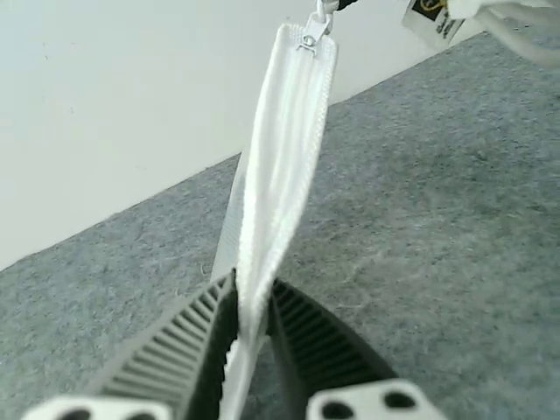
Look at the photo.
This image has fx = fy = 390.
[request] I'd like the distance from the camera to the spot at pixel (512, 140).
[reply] 31.8 centimeters
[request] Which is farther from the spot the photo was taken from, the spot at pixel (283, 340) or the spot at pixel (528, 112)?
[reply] The spot at pixel (528, 112)
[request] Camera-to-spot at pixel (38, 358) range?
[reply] 29.8 centimeters
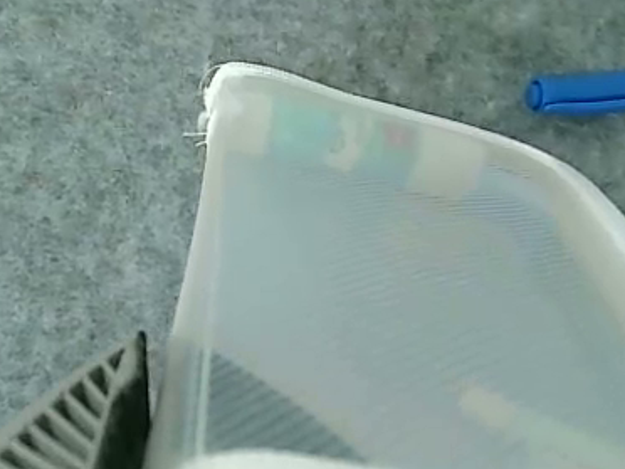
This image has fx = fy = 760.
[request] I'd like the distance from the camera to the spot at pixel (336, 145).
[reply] 23.9 centimeters
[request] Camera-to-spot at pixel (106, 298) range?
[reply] 23.9 centimeters
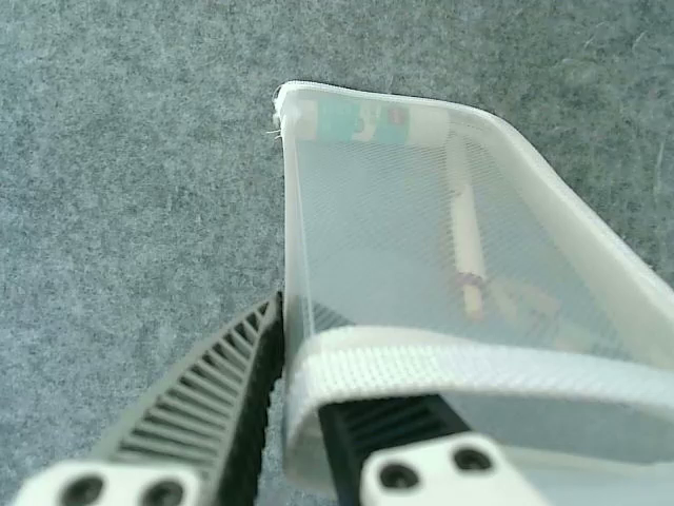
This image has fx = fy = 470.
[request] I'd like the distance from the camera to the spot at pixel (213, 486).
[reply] 7.4 centimeters
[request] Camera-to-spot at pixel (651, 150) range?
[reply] 25.8 centimeters
